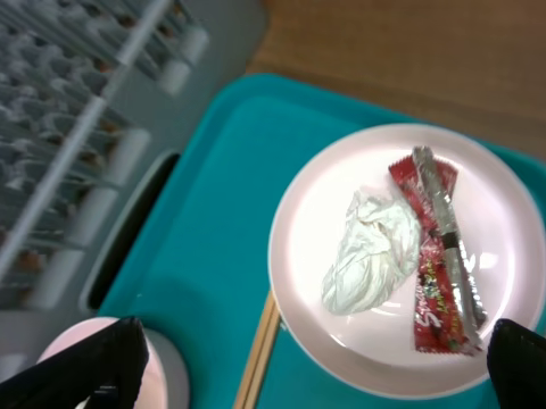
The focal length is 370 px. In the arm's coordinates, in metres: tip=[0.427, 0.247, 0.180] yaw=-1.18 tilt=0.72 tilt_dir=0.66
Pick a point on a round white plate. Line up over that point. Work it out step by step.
Round white plate: pixel (360, 344)
Spot straight below the gripper: (373, 314)
Error right in the image ≈ -0.010 m
Error up in the image ≈ -0.021 m
Image right, in the arm's axes = (cos(yaw), sin(yaw)) = (cos(-1.18), sin(-1.18)) = (0.381, -0.925)
Image up, in the arm's axes = (-sin(yaw), cos(yaw)) = (0.925, 0.381)
Move = error right × image right + error up × image up = -0.010 × (0.381, -0.925) + (-0.021) × (0.925, 0.381) = (-0.023, 0.001) m
Target = tip + move = (0.427, 0.247) + (-0.023, 0.001) = (0.404, 0.248) m
Distance to move = √((-0.023)² + 0.001²) = 0.023 m
Lined up before the move (within 0.02 m)? 0.023 ≥ 0.02, so no
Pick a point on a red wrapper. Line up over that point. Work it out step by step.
Red wrapper: pixel (438, 324)
Spot straight below the gripper: (373, 314)
Error right in the image ≈ 0.044 m
Error up in the image ≈ -0.005 m
Image right, in the arm's axes = (cos(yaw), sin(yaw)) = (cos(-1.18), sin(-1.18)) = (0.381, -0.925)
Image up, in the arm's axes = (-sin(yaw), cos(yaw)) = (0.925, 0.381)
Move = error right × image right + error up × image up = 0.044 × (0.381, -0.925) + (-0.005) × (0.925, 0.381) = (0.012, -0.043) m
Target = tip + move = (0.427, 0.247) + (0.012, -0.043) = (0.439, 0.204) m
Distance to move = √(0.012² + (-0.043)²) = 0.045 m
Lined up before the move (within 0.02 m)? 0.045 ≥ 0.02, so no
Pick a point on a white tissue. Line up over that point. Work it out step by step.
White tissue: pixel (378, 257)
Spot straight below the gripper: (373, 314)
Error right in the image ≈ 0.006 m
Error up in the image ≈ 0.039 m
Image right, in the arm's axes = (cos(yaw), sin(yaw)) = (cos(-1.18), sin(-1.18)) = (0.381, -0.925)
Image up, in the arm's axes = (-sin(yaw), cos(yaw)) = (0.925, 0.381)
Move = error right × image right + error up × image up = 0.006 × (0.381, -0.925) + 0.039 × (0.925, 0.381) = (0.038, 0.009) m
Target = tip + move = (0.427, 0.247) + (0.038, 0.009) = (0.465, 0.256) m
Distance to move = √(0.038² + 0.009²) = 0.039 m
Lined up before the move (within 0.02 m)? 0.039 ≥ 0.02, so no
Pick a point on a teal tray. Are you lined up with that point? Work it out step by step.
Teal tray: pixel (190, 284)
Spot straight below the gripper: (373, 314)
Error right in the image ≈ -0.154 m
Error up in the image ≈ 0.021 m
Image right, in the arm's axes = (cos(yaw), sin(yaw)) = (cos(-1.18), sin(-1.18)) = (0.381, -0.925)
Image up, in the arm's axes = (-sin(yaw), cos(yaw)) = (0.925, 0.381)
Move = error right × image right + error up × image up = -0.154 × (0.381, -0.925) + 0.021 × (0.925, 0.381) = (-0.039, 0.150) m
Target = tip + move = (0.427, 0.247) + (-0.039, 0.150) = (0.388, 0.397) m
Distance to move = √((-0.039)² + 0.150²) = 0.155 m
Lined up (within 0.02 m)? 0.155 ≥ 0.02, so no
